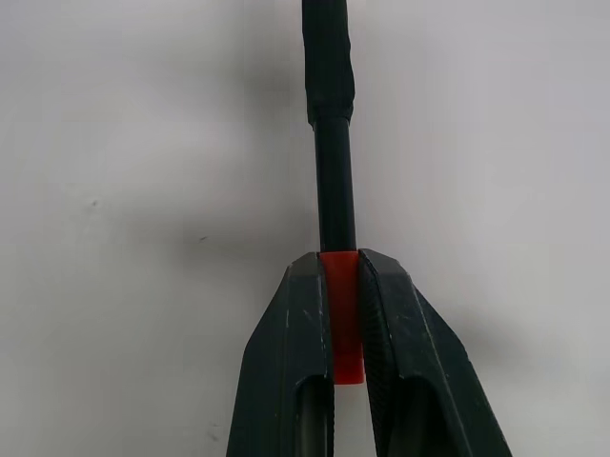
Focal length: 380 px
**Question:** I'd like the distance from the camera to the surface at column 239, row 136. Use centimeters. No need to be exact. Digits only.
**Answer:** 13

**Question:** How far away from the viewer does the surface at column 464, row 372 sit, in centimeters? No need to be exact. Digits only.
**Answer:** 6

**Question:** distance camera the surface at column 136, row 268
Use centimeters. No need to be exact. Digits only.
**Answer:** 12

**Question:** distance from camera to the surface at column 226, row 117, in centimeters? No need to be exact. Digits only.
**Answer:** 13

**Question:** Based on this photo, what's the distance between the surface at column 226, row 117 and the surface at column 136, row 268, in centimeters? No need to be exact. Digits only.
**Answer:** 6

